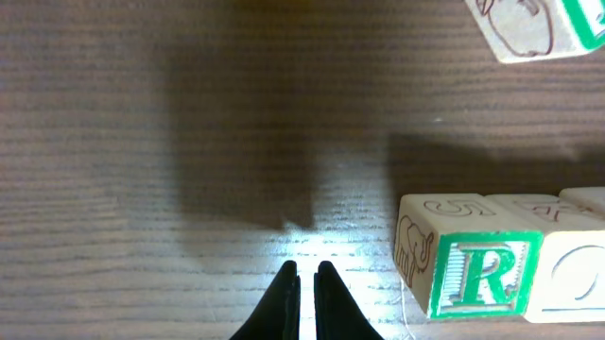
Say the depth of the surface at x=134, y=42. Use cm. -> The depth is 9.2 centimeters.
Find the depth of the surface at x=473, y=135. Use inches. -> Estimated at 4.2 inches.
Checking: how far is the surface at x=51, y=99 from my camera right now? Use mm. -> 95 millimeters, roughly.
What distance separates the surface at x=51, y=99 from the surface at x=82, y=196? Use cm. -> 3.2 centimeters
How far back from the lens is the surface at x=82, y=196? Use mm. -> Maybe 103 millimeters.
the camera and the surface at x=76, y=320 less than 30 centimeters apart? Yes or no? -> Yes.
